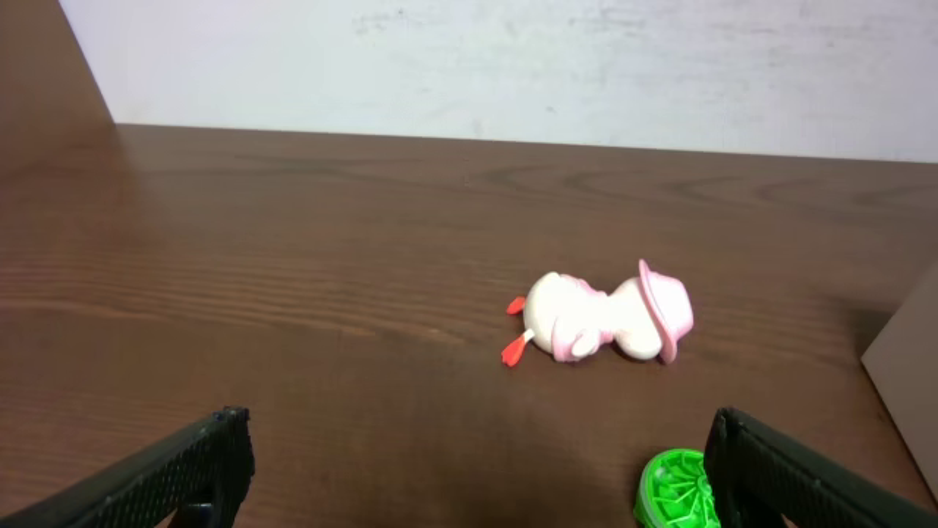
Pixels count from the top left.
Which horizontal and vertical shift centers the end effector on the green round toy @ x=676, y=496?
0.095 m right, then 0.121 m down
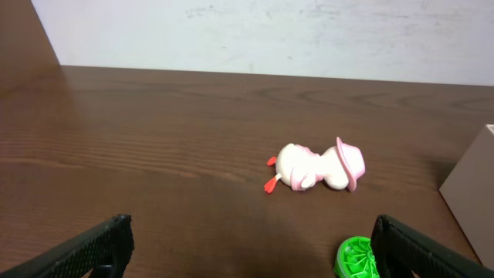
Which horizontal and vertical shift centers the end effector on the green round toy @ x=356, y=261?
0.095 m right, then 0.121 m down
